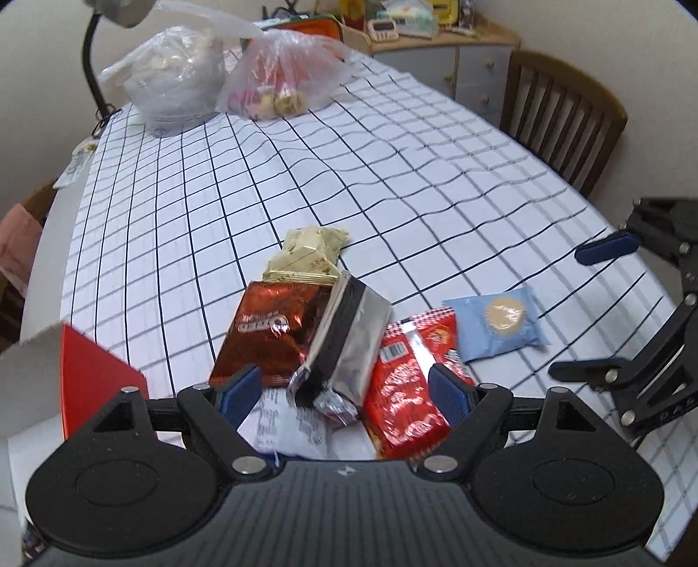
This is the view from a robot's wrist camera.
need distance the point at x=524, y=59 to the bright red packet at x=405, y=392
My estimate is 108.6 cm.
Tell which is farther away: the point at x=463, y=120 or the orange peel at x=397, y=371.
This image doesn't seem to have an orange peel in it.
At which pixel can you see the silver-and-black packet, and how far away, in cm?
x=349, y=343, 21.1 cm
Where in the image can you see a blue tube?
I can't spot any blue tube.
Where in the image do you see a dark red foil packet, and how far from the camera (in cm)?
x=271, y=332, 22.1 cm
Check whether the camera can see a cream packet.
yep
Nearer to camera: the point at x=549, y=178, or the point at x=285, y=75?
The point at x=549, y=178 is nearer.
